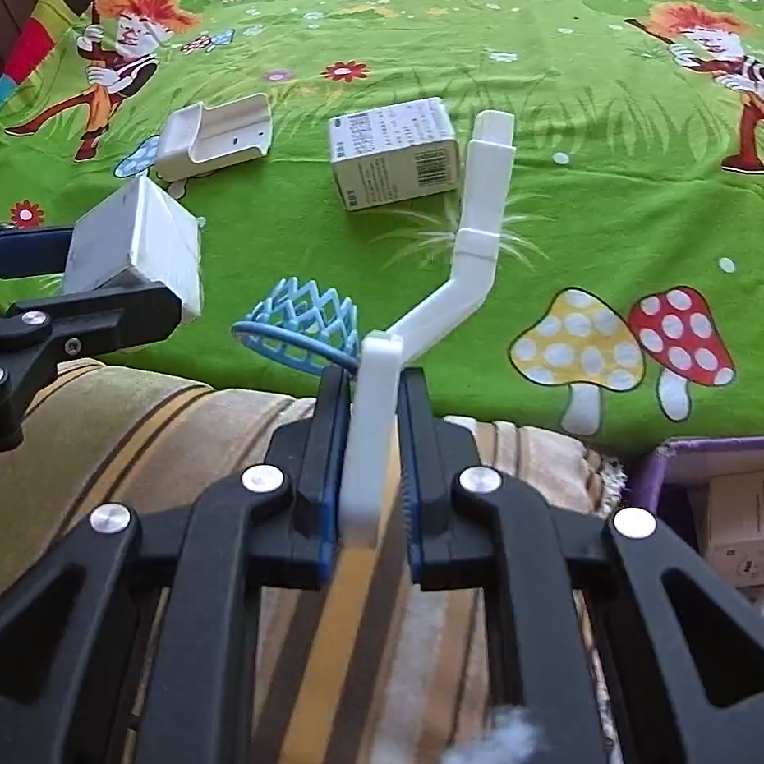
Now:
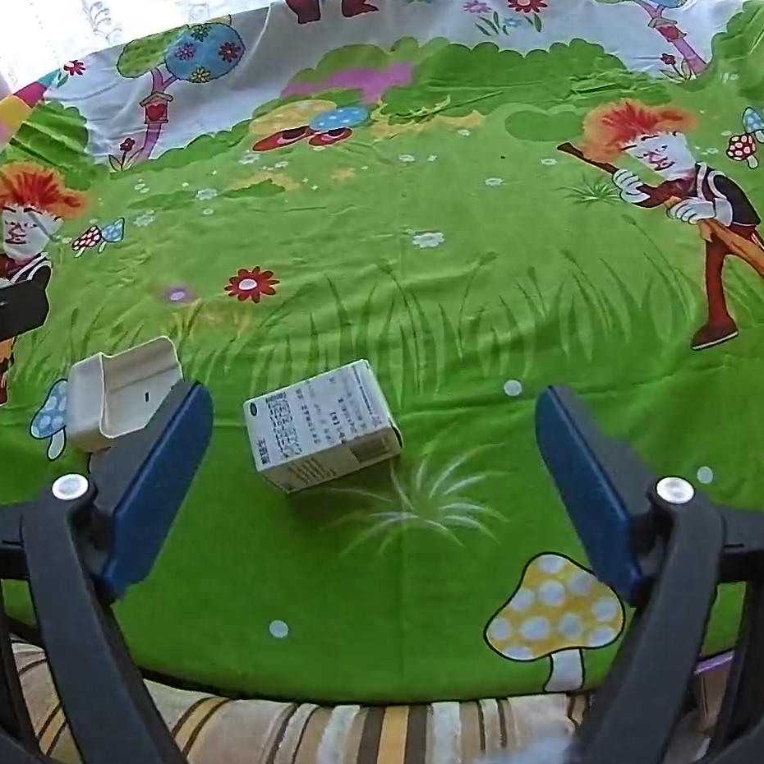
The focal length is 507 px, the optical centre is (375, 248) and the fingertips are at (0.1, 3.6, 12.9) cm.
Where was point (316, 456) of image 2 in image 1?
[385, 157]
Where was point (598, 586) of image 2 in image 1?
[622, 329]
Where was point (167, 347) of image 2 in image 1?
[262, 104]
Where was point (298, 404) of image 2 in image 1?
[377, 120]
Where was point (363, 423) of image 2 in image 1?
[431, 135]
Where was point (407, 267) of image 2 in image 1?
[482, 70]
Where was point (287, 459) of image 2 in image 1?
[360, 155]
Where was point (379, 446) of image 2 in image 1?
[440, 164]
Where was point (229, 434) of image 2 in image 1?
[307, 166]
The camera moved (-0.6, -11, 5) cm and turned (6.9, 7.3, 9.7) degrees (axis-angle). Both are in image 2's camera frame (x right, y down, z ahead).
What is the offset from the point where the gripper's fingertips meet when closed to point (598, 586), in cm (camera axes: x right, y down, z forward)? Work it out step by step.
In image 1: (622, 329)
Lens distortion: too large to triangulate
Depth by eye ≈ 18.1 cm
Right of the camera ≈ 10.4 cm
Down from the camera ≈ 15.8 cm
Offset = (right, down, depth) - fingertips = (10.4, 15.8, 18.1) - (0.1, 3.6, 12.9) = (10.3, 12.2, 5.2) cm
If I closed now, would that point be between the fingertips? no
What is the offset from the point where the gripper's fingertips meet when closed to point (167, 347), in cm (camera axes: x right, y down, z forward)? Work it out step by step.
In image 1: (262, 104)
Lens distortion: too large to triangulate
Depth by eye ≈ 30.9 cm
Right of the camera ≈ -13.7 cm
Down from the camera ≈ 6.6 cm
Offset = (right, down, depth) - fingertips = (-13.7, 6.6, 30.9) - (0.1, 3.6, 12.9) = (-13.8, 3.0, 18.0) cm
If I closed now, would that point be between the fingertips? no
